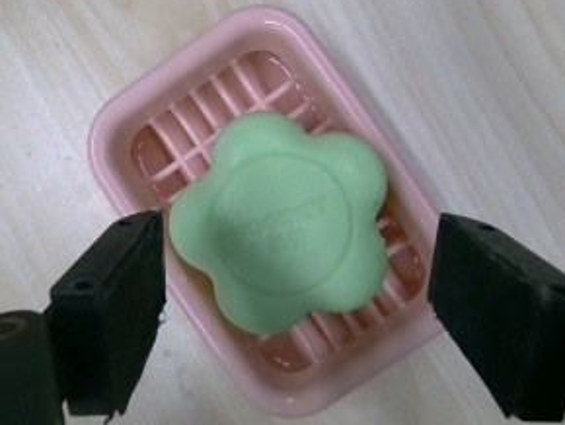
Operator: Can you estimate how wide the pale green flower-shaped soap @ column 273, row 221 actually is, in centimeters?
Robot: 5.7 centimeters.
